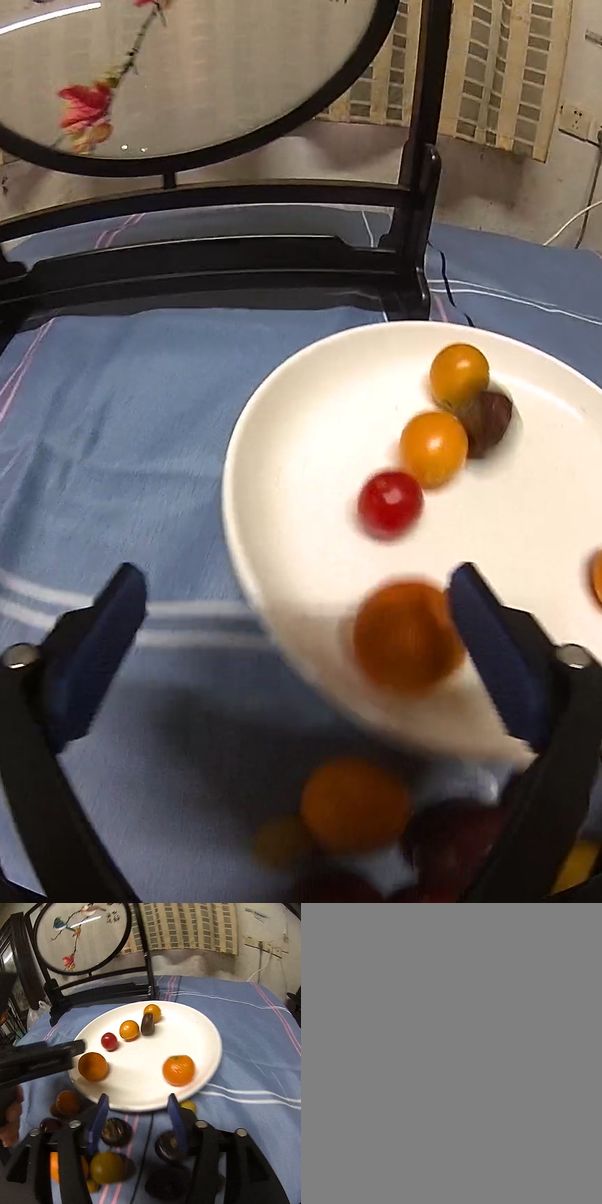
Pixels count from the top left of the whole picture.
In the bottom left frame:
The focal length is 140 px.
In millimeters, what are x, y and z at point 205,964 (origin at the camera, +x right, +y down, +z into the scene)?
(389, -617, 798)

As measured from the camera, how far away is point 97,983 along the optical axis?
572 mm

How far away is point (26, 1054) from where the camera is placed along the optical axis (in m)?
0.080

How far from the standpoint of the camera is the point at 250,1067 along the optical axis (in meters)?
0.193

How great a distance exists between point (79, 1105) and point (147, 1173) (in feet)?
0.422

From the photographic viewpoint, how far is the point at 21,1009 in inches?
44.82

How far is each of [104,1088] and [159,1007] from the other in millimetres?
192

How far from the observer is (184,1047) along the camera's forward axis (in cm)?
23.8

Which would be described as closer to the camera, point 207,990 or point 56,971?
point 56,971

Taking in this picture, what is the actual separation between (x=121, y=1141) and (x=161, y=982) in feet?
1.611

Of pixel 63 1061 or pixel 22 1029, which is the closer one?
pixel 63 1061

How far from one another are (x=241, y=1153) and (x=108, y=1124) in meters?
0.138

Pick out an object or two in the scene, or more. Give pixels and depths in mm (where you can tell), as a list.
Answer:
- dark wooden stand (101, 993): 380 mm
- red cherry tomato (108, 1041): 235 mm
- dull orange fruit (93, 1066): 186 mm
- mandarin (178, 1070): 169 mm
- round embroidered screen (82, 937)
- blue striped cloth (242, 1032): 253 mm

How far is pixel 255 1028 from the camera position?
25.7cm

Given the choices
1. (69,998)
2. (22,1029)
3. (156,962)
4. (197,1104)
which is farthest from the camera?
(22,1029)

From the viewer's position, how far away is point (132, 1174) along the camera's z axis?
0.378ft

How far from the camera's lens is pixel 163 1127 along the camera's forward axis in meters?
0.155

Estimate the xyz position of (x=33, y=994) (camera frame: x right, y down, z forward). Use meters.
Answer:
(-1.193, -0.650, 1.020)
